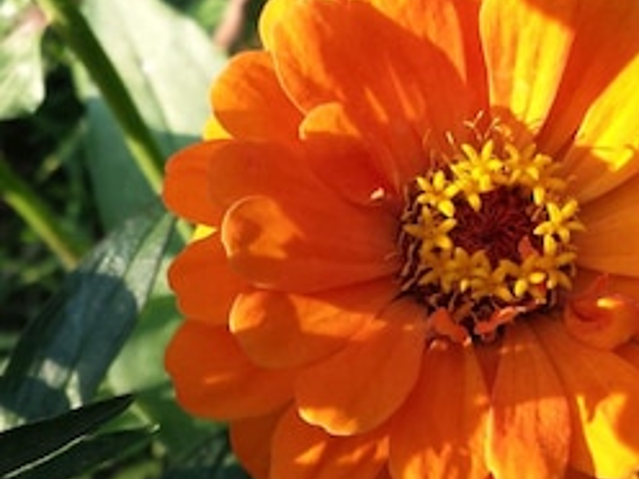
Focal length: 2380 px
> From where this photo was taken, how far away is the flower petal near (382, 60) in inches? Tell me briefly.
The flower petal near (382, 60) lies at roughly 12.0 inches from the camera.
